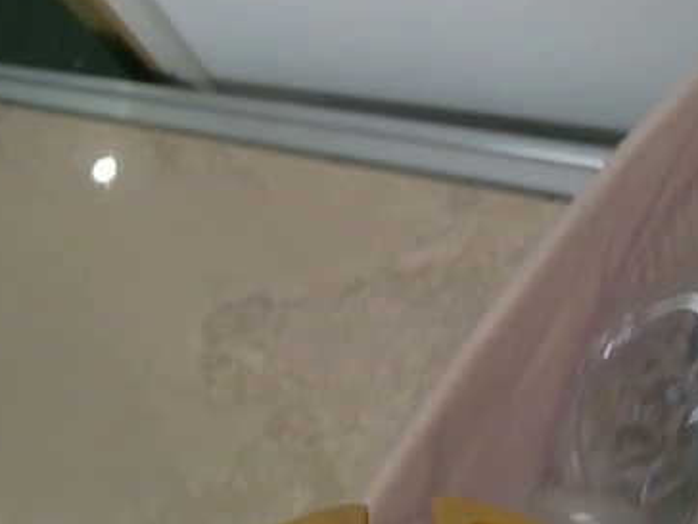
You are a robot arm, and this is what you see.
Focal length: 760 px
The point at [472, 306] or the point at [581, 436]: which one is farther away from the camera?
The point at [472, 306].
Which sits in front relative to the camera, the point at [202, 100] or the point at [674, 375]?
The point at [674, 375].
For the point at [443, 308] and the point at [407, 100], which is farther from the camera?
The point at [407, 100].
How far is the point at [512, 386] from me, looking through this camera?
13.0 cm.
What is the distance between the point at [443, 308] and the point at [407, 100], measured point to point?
24.1 cm.
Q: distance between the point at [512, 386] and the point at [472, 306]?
34.5 cm.
